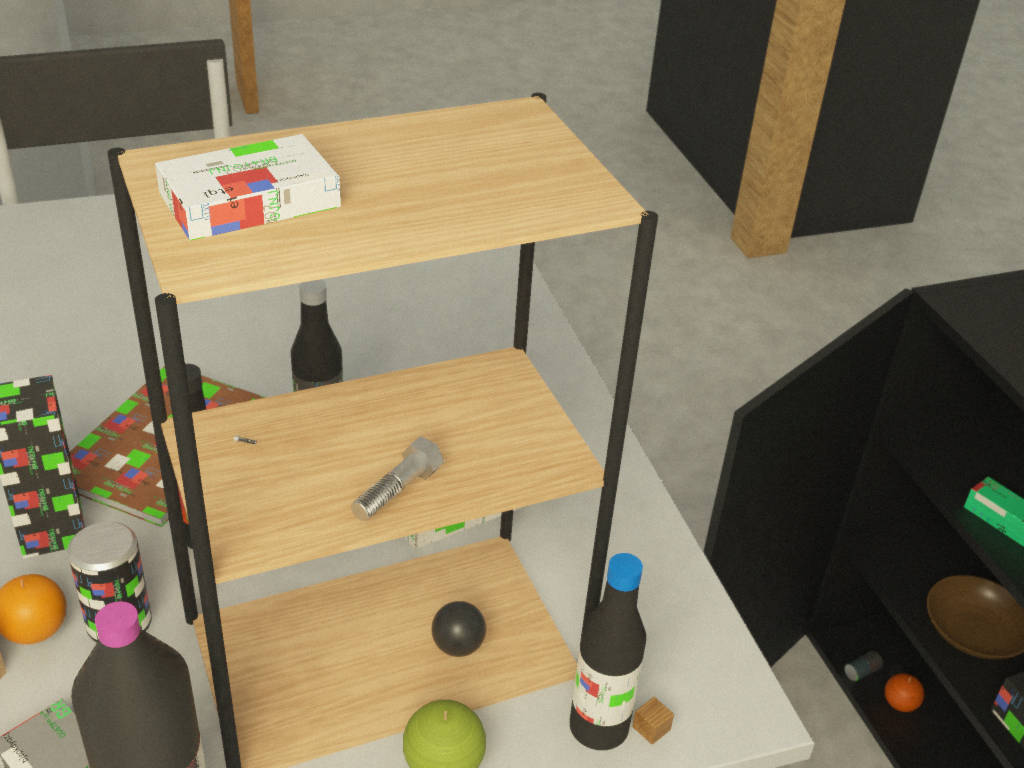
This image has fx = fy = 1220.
<question>The box at (247,186) length in mm? Use a full sentence.</question>
<answer>The estimate for the length of the box at (247,186) is 120 millimetres.</answer>
<question>which of the block at (653,720) and the box at (247,186) does the camera see from farther away
Use a full sentence.</question>
<answer>Ranking the block at (653,720) and the box at (247,186) by depth, the farther comes out as the block.</answer>
<question>What's the depth to the bottle at (135,698) in mm? Use a full sentence.</question>
<answer>The scene depth at the bottle at (135,698) is 909 millimetres.</answer>
<question>Judging from the image, how far is the box at (247,186) from the bottle at (135,698) in mm? Use a full sentence.</question>
<answer>The straight-line distance between the box at (247,186) and the bottle at (135,698) is 387 millimetres.</answer>
